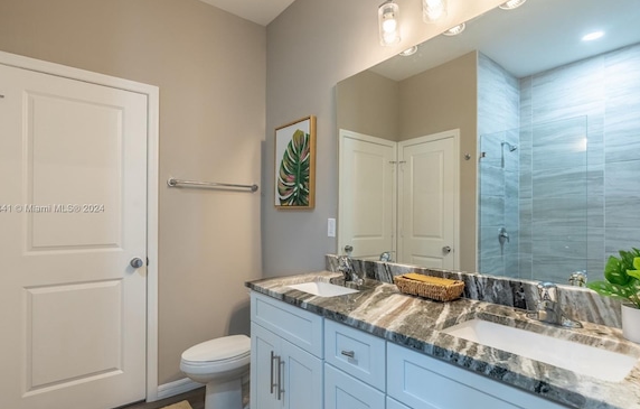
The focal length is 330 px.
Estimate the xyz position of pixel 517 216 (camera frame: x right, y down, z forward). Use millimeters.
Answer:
(760, 48, 1288)

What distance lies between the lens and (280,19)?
263cm

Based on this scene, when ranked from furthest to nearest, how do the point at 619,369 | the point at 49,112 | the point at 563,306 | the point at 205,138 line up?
1. the point at 205,138
2. the point at 49,112
3. the point at 563,306
4. the point at 619,369

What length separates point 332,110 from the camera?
212 cm

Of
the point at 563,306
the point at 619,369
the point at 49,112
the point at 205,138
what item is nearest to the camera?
the point at 619,369

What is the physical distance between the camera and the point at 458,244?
1.48 m

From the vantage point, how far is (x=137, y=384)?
7.08ft

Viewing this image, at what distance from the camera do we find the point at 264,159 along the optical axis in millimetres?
2742

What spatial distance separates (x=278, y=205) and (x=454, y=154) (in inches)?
55.6

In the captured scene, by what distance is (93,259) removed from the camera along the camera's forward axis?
2.03m

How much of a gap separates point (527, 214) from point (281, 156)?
1707mm

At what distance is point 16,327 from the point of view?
1817mm

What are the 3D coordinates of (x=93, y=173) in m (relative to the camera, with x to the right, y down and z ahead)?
(-1.39, -0.19, 2.04)

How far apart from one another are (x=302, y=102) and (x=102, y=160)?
1.34 m

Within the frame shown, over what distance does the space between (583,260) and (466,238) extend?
1.36 ft

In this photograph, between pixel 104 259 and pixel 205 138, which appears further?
pixel 205 138

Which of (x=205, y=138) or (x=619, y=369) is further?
(x=205, y=138)

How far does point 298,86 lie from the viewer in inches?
95.3

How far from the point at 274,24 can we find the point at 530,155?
2241 mm

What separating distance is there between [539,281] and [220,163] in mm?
2114

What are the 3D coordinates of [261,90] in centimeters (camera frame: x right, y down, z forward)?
(-49, -94, 276)

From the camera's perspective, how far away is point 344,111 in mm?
2036

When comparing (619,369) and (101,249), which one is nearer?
(619,369)
